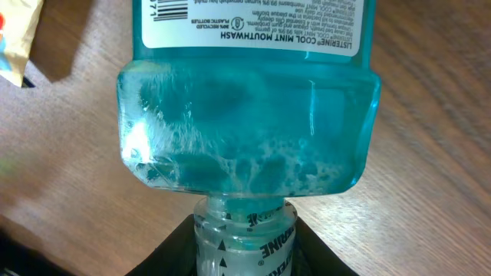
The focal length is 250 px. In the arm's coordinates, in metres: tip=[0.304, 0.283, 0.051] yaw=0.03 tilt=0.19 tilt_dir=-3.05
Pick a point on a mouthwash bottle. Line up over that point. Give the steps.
Mouthwash bottle: pixel (249, 83)
Spot straight below the gripper: (263, 154)
Error right in the image ≈ 0.005 m (as if seen from straight overhead; perspective puts the point's pixel left of the landing spot)
Error up in the image ≈ 0.059 m
Image right, in the arm's axes = (cos(yaw), sin(yaw)) = (cos(0.03), sin(0.03)) = (1.000, 0.030)
Image up, in the arm's axes = (-sin(yaw), cos(yaw)) = (-0.030, 1.000)
Move = error right × image right + error up × image up = 0.005 × (1.000, 0.030) + 0.059 × (-0.030, 1.000) = (0.003, 0.059) m
Goal = tip + move = (0.304, 0.283) + (0.003, 0.059) = (0.307, 0.342) m
Length of the move = √(0.003² + 0.059²) = 0.059 m
Already lined up (within 0.02 m)? 0.059 ≥ 0.02, so no
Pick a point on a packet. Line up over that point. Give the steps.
Packet: pixel (12, 26)
Spot straight below the gripper: (263, 154)
Error right in the image ≈ -0.122 m
Error up in the image ≈ 0.070 m
Image right, in the arm's axes = (cos(yaw), sin(yaw)) = (cos(0.03), sin(0.03)) = (1.000, 0.030)
Image up, in the arm's axes = (-sin(yaw), cos(yaw)) = (-0.030, 1.000)
Move = error right × image right + error up × image up = -0.122 × (1.000, 0.030) + 0.070 × (-0.030, 1.000) = (-0.124, 0.066) m
Goal = tip + move = (0.304, 0.283) + (-0.124, 0.066) = (0.180, 0.349) m
Length of the move = √((-0.124)² + 0.066²) = 0.140 m
Already lined up (within 0.02 m)? 0.140 ≥ 0.02, so no
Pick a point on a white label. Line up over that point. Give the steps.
White label: pixel (302, 25)
Spot straight below the gripper: (263, 154)
Error right in the image ≈ 0.015 m
Error up in the image ≈ 0.071 m
Image right, in the arm's axes = (cos(yaw), sin(yaw)) = (cos(0.03), sin(0.03)) = (1.000, 0.030)
Image up, in the arm's axes = (-sin(yaw), cos(yaw)) = (-0.030, 1.000)
Move = error right × image right + error up × image up = 0.015 × (1.000, 0.030) + 0.071 × (-0.030, 1.000) = (0.013, 0.071) m
Goal = tip + move = (0.304, 0.283) + (0.013, 0.071) = (0.317, 0.354) m
Length of the move = √(0.013² + 0.071²) = 0.072 m
Already lined up (within 0.02 m)? 0.072 ≥ 0.02, so no
